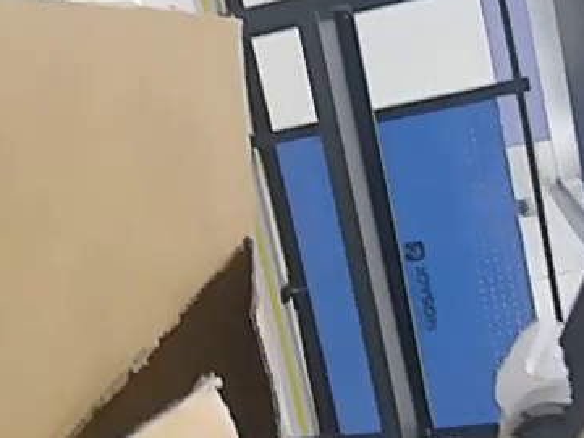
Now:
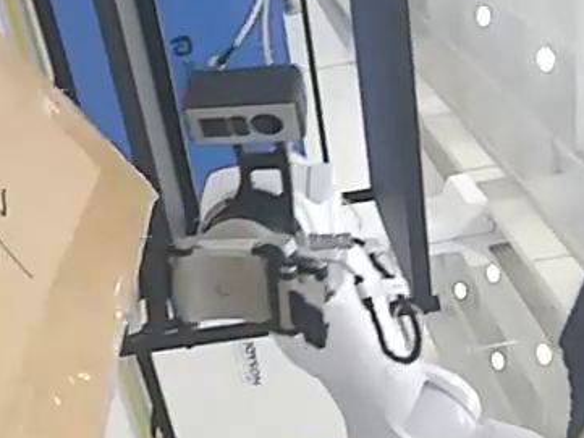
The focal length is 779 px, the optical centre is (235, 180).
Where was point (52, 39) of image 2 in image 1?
[289, 242]
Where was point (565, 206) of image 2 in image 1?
out of view
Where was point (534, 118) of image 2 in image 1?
out of view
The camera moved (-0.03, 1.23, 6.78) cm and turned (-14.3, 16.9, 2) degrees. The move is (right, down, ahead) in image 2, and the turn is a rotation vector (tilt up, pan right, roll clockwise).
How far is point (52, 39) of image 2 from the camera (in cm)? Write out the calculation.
Same point in image 1: (289, 242)
Lens distortion: small
Corrected for the turn = (289, 242) rotated by (14.3, -16.9, -2) degrees = (53, 46)
Disparity in y = 46 - 39 = 7 px, too small to triangulate
Estimated depth ≈ 304.1 cm
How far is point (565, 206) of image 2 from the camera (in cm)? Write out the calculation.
Same point in image 1: out of view, so can't triangulate
Estimated depth ≈ 577.2 cm
